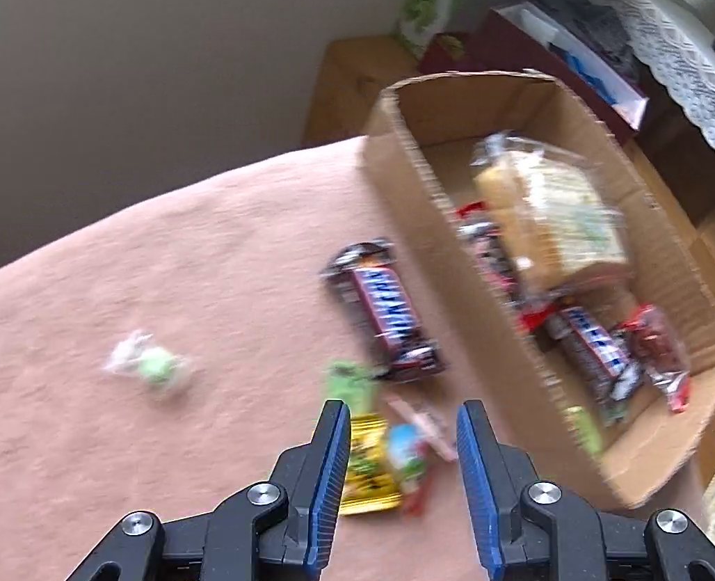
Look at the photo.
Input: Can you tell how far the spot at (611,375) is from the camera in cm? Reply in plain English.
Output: Its depth is about 21.7 centimeters.
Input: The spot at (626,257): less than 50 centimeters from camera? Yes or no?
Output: yes
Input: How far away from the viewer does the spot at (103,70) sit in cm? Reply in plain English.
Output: Around 49.2 centimeters.
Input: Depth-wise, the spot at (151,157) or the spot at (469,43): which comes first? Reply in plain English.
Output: The spot at (469,43) is closer.
